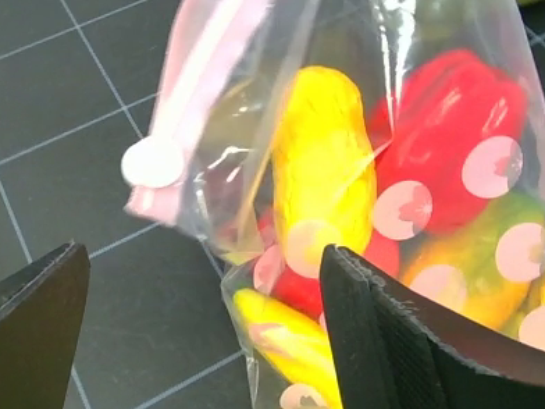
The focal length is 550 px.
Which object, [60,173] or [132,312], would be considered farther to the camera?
[60,173]

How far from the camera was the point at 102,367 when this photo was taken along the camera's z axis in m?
0.321

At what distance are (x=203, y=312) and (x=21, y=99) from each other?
9.04 inches

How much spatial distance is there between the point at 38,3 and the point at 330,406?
0.424 metres

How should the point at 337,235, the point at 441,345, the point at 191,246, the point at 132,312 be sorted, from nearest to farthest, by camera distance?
the point at 441,345 → the point at 337,235 → the point at 132,312 → the point at 191,246

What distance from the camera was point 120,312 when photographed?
1.108 ft

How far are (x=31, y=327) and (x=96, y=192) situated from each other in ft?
0.959

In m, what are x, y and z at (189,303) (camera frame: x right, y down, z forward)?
(-0.053, 0.063, 0.343)

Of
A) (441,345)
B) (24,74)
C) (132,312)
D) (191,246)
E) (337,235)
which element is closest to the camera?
(441,345)

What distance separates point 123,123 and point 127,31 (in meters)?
0.098

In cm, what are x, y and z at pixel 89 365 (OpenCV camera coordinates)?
(-11.1, 9.8, 32.1)

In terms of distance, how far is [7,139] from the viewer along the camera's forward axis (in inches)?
15.55

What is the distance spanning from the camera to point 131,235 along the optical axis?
363mm

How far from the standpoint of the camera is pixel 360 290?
0.385 ft

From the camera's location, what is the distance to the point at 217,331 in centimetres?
33.6

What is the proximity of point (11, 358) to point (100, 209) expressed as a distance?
0.962 feet

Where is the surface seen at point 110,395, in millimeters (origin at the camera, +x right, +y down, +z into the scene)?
(-96, 113, 314)

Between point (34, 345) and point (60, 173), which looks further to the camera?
point (60, 173)

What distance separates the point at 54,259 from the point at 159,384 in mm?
218

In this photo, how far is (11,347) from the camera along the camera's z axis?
89 mm

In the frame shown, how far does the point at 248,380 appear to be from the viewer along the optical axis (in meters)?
0.323

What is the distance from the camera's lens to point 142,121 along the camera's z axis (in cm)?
40.8

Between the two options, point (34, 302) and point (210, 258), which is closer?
point (34, 302)
